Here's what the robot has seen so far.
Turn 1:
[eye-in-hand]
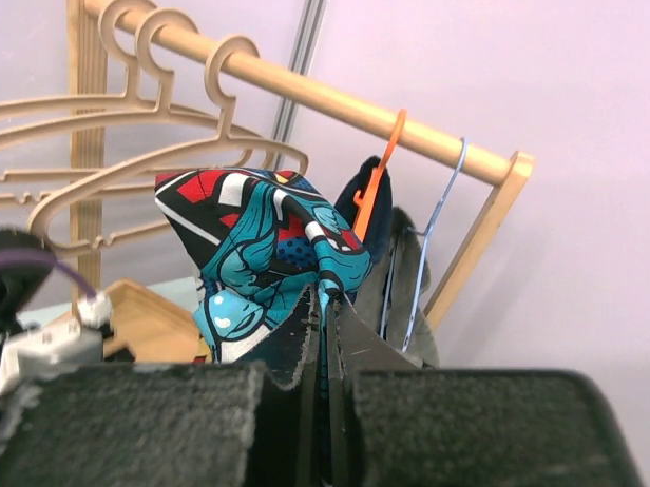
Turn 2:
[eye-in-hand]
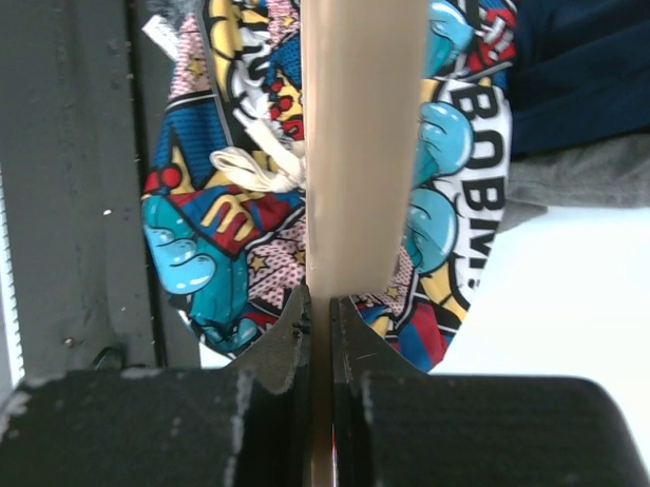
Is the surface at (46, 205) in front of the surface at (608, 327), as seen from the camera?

Yes

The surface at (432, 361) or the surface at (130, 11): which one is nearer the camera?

Pretty sure it's the surface at (432, 361).

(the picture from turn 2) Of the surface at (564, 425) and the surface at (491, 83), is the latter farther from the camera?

Yes

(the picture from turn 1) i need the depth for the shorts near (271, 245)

Roughly 14.6 cm from the viewpoint.

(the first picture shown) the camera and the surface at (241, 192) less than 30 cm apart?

Yes

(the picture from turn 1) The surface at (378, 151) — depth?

Its depth is about 75.5 cm.

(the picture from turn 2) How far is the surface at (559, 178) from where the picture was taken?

Around 29.6 cm.

